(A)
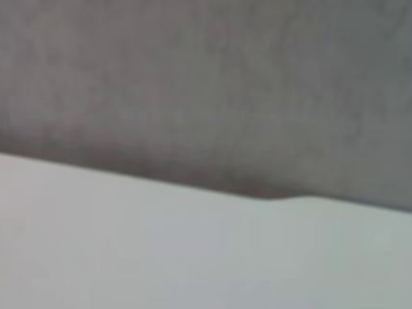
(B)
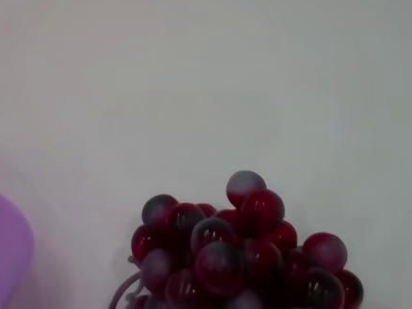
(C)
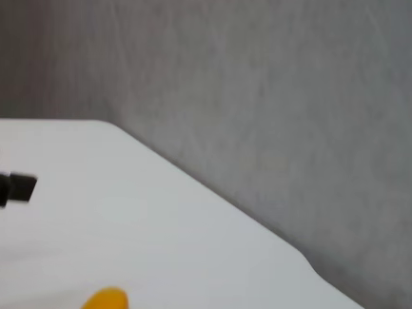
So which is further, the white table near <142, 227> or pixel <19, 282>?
the white table near <142, 227>
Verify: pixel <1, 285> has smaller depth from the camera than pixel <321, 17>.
yes
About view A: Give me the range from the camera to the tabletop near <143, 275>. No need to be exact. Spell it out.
forty-five centimetres
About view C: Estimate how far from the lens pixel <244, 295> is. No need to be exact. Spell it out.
fifty-seven centimetres
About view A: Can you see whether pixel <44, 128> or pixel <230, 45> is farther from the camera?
pixel <44, 128>
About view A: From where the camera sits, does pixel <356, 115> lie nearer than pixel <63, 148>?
yes
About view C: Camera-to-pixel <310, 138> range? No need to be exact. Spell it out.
sixty-eight centimetres
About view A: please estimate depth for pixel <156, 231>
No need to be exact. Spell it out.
fifty centimetres
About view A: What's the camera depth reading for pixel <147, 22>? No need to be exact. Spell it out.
fifty-two centimetres
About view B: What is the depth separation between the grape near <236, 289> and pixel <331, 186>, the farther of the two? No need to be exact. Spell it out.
eleven centimetres
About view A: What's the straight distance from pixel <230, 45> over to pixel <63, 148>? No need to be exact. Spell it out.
twenty-three centimetres
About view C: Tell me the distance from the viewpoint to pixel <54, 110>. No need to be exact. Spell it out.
one hundred seven centimetres
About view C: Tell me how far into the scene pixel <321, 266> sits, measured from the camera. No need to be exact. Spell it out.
sixty-eight centimetres
